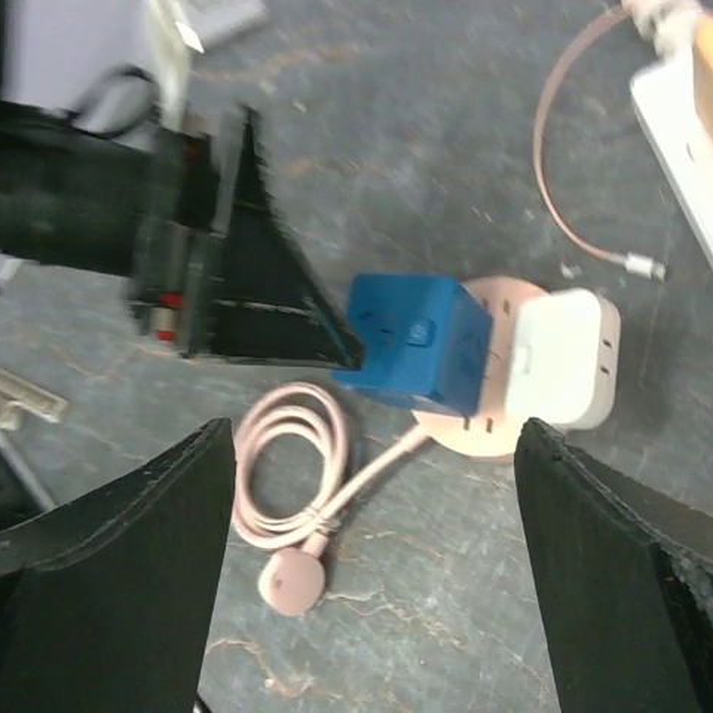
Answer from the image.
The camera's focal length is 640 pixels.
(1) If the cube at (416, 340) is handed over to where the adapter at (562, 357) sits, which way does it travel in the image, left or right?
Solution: Right.
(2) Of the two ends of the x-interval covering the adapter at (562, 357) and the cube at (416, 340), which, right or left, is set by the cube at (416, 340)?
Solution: Left.
